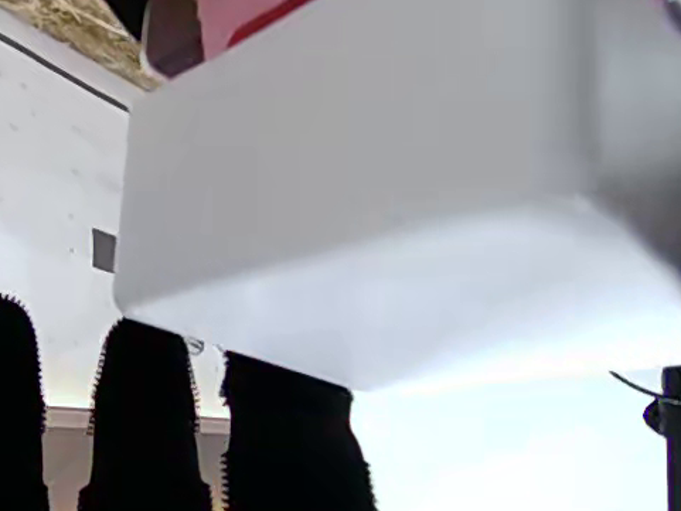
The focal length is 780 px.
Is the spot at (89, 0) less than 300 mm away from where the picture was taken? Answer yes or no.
No

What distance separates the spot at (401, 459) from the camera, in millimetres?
1183 mm

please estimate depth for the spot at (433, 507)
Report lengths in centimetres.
119.7 cm

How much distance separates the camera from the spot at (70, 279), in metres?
0.608 m

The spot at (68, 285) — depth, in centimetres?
60.4 cm

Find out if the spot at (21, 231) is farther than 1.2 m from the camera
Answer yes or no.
No

